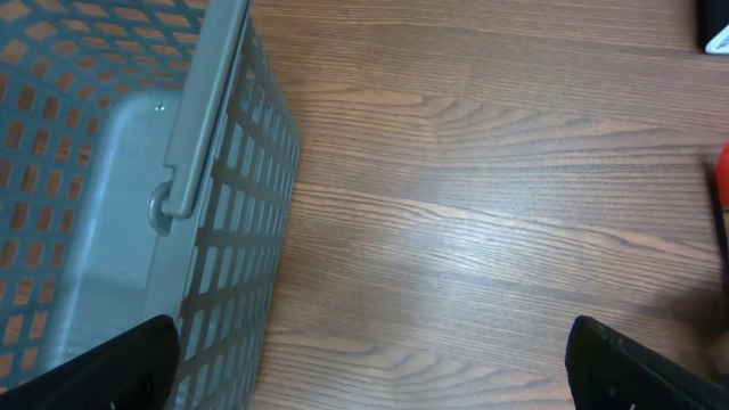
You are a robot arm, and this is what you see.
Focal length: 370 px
| closer one (the spot at pixel (502, 355), the basket at (216, 228)) | basket at (216, 228) |
| the spot at pixel (40, 177) depth (from camera) (mm) | 364 |
| direct distance the spot at pixel (40, 177)–the basket at (216, 228) (mm) | 293 |
